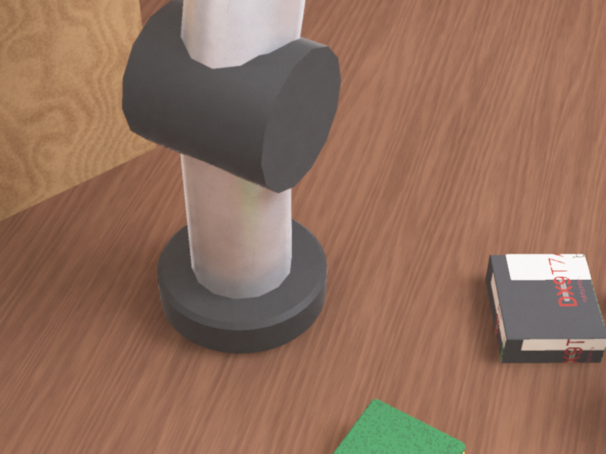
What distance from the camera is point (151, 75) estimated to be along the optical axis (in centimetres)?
67.2

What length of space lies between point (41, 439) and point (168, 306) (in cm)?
13.4

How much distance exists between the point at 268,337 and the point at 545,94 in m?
0.42

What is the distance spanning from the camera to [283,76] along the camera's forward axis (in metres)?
0.64

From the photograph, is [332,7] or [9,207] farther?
[332,7]

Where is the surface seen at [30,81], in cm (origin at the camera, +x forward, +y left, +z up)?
(83.8, 21.8, 11.7)

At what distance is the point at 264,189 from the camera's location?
72.0 centimetres

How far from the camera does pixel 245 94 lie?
645 mm

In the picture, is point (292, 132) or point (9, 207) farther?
point (9, 207)

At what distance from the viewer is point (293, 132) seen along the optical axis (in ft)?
2.22

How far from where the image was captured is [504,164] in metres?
0.95

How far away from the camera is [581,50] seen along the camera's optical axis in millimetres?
1088

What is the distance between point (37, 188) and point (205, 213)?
0.23 metres

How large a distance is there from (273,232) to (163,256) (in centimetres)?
11.2

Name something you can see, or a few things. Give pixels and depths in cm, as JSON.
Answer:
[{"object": "box", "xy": [545, 309], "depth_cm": 78.9}]

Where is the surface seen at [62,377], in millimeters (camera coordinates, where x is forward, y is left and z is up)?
(777, 178, -112)

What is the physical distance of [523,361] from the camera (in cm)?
78.6

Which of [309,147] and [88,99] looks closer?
[309,147]
